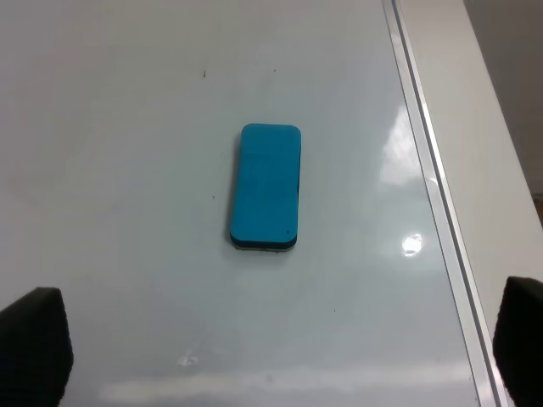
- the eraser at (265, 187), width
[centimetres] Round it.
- 5 centimetres, roughly.
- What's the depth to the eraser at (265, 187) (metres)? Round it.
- The eraser at (265, 187) sits about 0.40 metres away.
